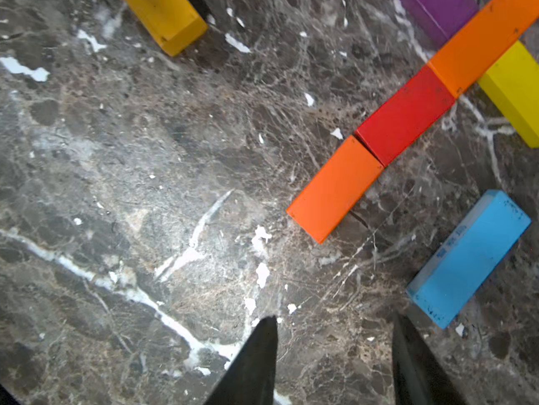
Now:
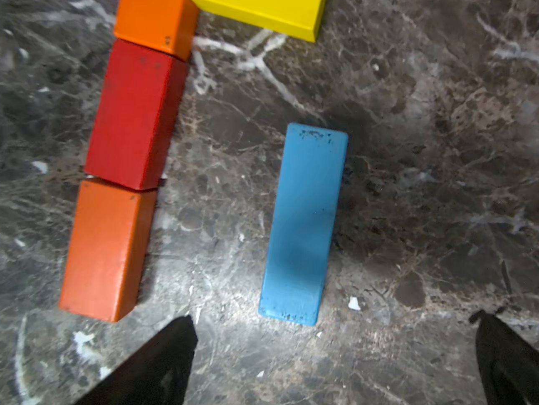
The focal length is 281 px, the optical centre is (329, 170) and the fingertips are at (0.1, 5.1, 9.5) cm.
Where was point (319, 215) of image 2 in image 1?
[487, 260]
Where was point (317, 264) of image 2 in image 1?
[468, 291]
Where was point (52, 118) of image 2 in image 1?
[337, 74]
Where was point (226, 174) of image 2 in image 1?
[428, 190]
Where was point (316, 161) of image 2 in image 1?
[504, 225]
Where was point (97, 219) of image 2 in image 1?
[345, 167]
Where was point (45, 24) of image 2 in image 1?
[370, 15]
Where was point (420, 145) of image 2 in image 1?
out of view
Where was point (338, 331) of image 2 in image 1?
[439, 342]
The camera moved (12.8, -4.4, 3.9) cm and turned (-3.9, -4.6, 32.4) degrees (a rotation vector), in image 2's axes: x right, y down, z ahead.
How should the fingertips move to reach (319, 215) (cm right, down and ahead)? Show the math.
Match in image 1: (487, 260)
Lens distortion: small
Corrected for the turn = (487, 260) rotated by (3.9, 4.6, -32.4) degrees = (536, 136)
Shift in x = 536 − 319 = 217 px
Pixels from centre = 536 − 329 = 207 px
Depth = (focal length × move right − pixels from centre × move ahead) ÷ shift = (281 × 12.8 − 207 × 3.9) ÷ 217 = (3596.8 − 807.3) ÷ 217 = 2789.5 ÷ 217 = 12.9 cm
Right of the camera = (x − centre x) × depth ÷ focal length = (319 − 329) × 12.9 ÷ 281 = -0.5 cm
Down from the camera = (y − centre y) × depth ÷ focal length = (215 − 170) × 12.9 ÷ 281 = 2.1 cm
From the fingertips = (right, down, depth) − fingertips = (-0.5, 2.1, 12.9) − (0.1, 5.1, 9.5) = (-0.6, -3.0, 3.4) cm
If I closed now, would that point be between the fingertips? no
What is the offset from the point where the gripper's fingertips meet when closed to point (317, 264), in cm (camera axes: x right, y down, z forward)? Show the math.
Match in image 1: (468, 291)
Lens distortion: small
Corrected for the turn = (468, 291) rotated by (3.9, 4.6, -32.4) degrees = (534, 174)
Shift in x = 534 − 317 = 217 px
Pixels from centre = 534 − 329 = 205 px
Depth = (focal length × move right − pixels from centre × move ahead) ÷ shift = (281 × 12.8 − 205 × 3.9) ÷ 217 = (3596.8 − 799.5) ÷ 217 = 2797.3 ÷ 217 = 12.9 cm
Right of the camera ≈ -0.5 cm
Down from the camera ≈ 4.0 cm
From the fingertips = (right, down, depth) − fingertips = (-0.5, 4.0, 12.9) − (0.1, 5.1, 9.5) = (-0.6, -1.1, 3.4) cm
If I closed now, would that point be between the fingertips? no
